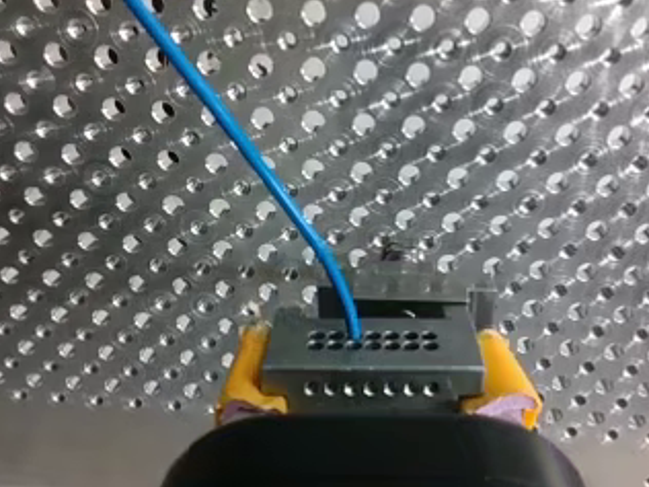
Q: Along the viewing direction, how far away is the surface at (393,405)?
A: 114 mm
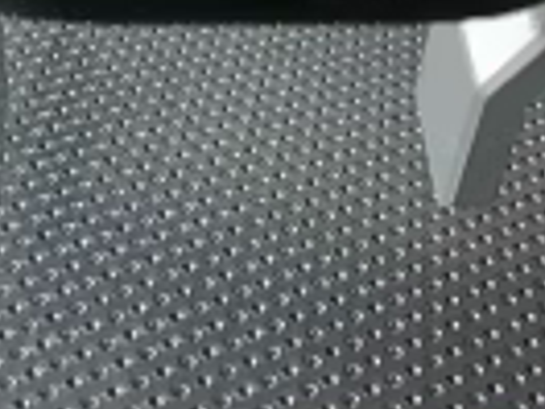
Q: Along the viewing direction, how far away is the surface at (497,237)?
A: 743 mm
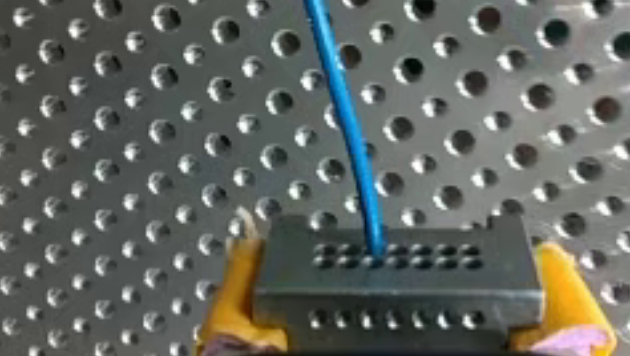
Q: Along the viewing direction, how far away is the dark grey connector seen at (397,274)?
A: 115 mm
